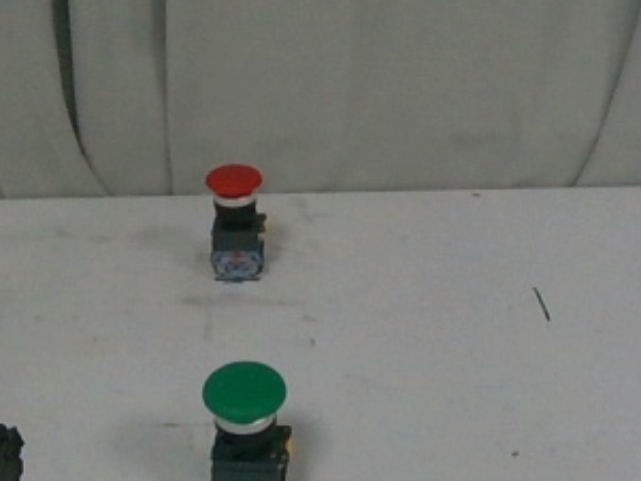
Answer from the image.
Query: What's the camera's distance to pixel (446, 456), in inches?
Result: 17.8 inches.
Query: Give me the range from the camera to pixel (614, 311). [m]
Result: 0.567 metres.
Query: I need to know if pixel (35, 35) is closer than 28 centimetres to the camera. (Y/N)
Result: N.
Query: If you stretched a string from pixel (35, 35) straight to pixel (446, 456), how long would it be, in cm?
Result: 39.5 centimetres.
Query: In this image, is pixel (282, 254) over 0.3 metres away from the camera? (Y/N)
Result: Y.
